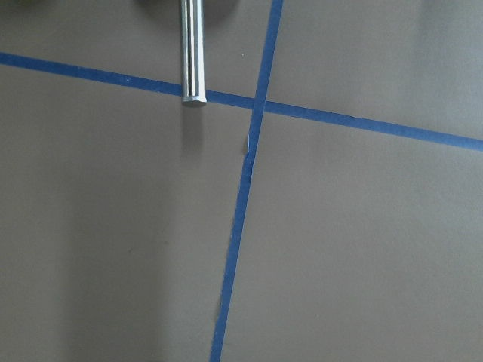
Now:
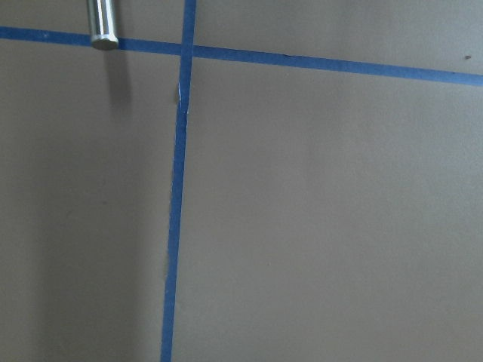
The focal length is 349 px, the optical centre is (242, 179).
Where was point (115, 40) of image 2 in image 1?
[204, 100]
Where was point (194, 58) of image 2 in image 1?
[265, 113]
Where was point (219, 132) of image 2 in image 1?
[281, 184]
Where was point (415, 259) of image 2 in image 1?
[457, 322]
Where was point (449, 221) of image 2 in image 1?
out of view
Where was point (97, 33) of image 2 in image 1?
[189, 94]
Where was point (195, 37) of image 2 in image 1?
[268, 93]
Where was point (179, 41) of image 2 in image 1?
[253, 96]
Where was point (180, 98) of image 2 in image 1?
[248, 149]
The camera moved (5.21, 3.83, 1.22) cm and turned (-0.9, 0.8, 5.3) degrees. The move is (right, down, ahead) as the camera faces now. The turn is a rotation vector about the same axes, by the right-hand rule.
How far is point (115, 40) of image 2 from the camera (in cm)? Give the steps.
Same point in image 1: (204, 100)
Lens distortion: small
Without the rotation = (204, 100) rotated by (0.9, -0.8, -5.3) degrees = (191, 98)
Disparity in x = 191 - 115 = 76 px
Pixels from centre = 191 - 242 = -51 px
Depth = (focal length × move right - pixels from centre × move ahead) / disparity = (349 × 5.21 - (-51) × 1.22) / 76 = (1818.29 - (-62.22)) / 76 = 1880.51 / 76 = 24.7 cm
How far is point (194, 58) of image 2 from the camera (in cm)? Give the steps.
Same point in image 1: (265, 113)
Lens distortion: small
Without the rotation = (265, 113) rotated by (0.9, -0.8, -5.3) degrees = (254, 106)
Disparity in x = 254 - 194 = 60 px
Pixels from centre = 254 - 242 = 12 px
Depth = (focal length × move right - pixels from centre × move ahead) / disparity = (349 × 5.21 - 12 × 1.22) / 60 = (1818.29 - 14.64) / 60 = 1803.65 / 60 = 30.1 cm
